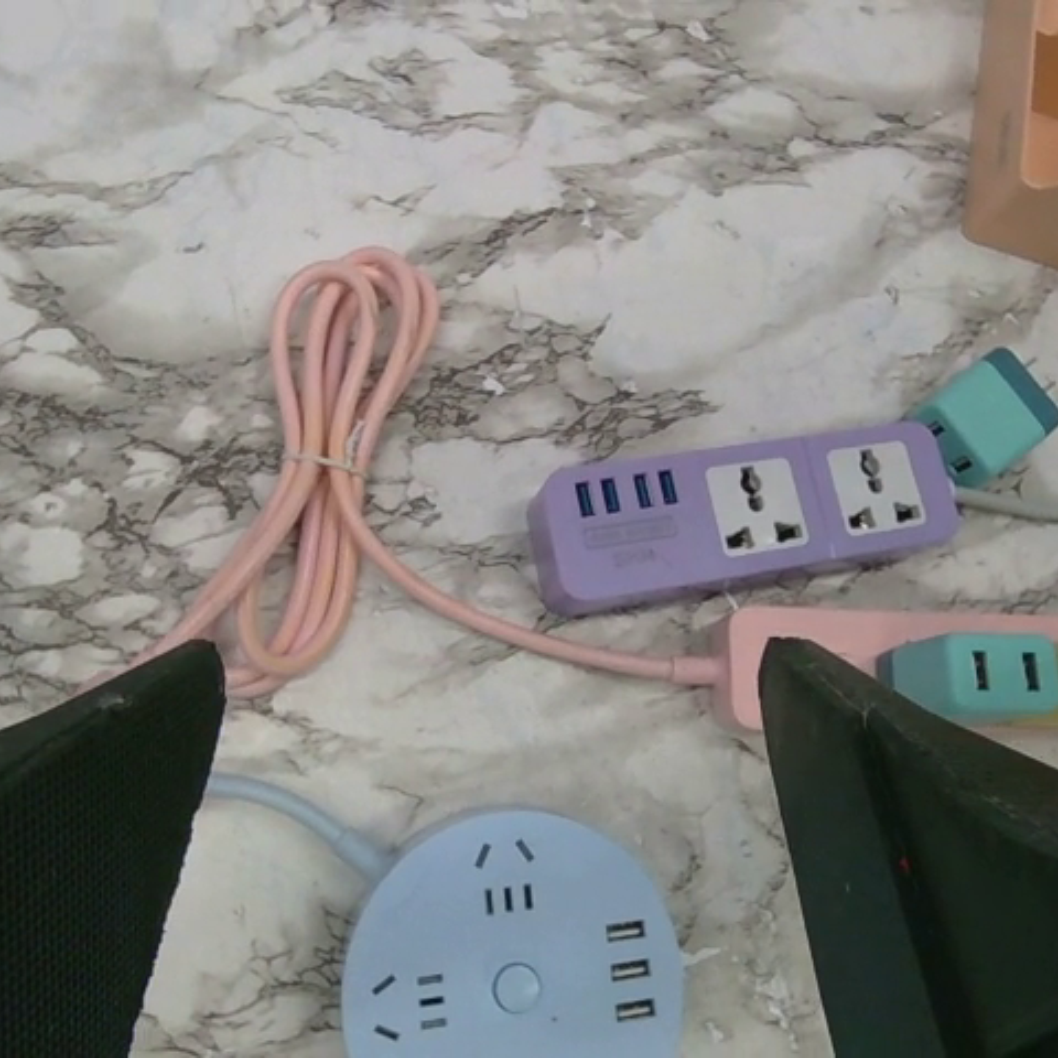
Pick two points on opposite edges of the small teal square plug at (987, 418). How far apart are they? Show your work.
Actual span ≈ 4.0 cm
Opposite edges: (957, 378), (1017, 459)
Span in pixels = √((1017 − 957)² + (459 − 378)²) = 101 px
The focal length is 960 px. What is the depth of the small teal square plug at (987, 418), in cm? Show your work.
Distance from the camera = focal length × actual span / span in pixels = 960 × 4.0 / 101 = 38.0 cm
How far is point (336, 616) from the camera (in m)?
0.334
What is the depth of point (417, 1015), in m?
0.289
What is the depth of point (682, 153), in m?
0.418
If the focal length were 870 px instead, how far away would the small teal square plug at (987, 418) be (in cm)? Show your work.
Distance from the camera = focal length × actual span / span in pixels = 870 × 4.0 / 101 = 34.5 cm
